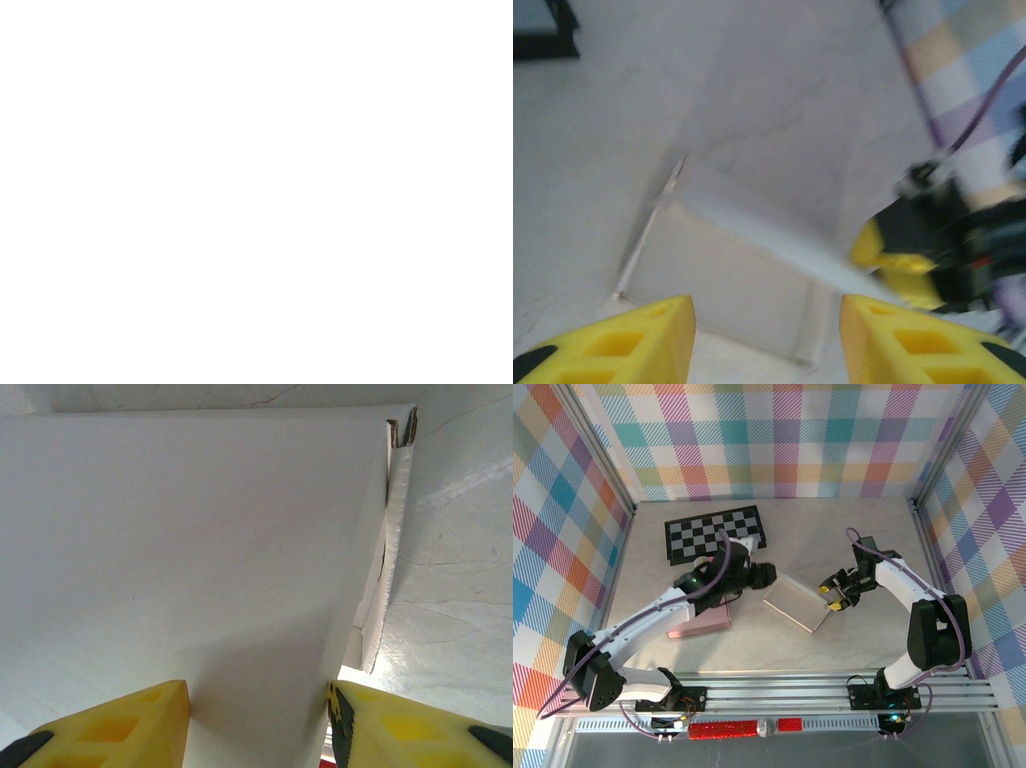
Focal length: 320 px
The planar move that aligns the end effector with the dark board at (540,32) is 183 mm to the left and 79 mm up.
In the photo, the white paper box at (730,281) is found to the left of the gripper.
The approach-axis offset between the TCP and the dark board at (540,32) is 218 mm.
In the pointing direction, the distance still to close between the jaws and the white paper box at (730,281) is 176 mm.
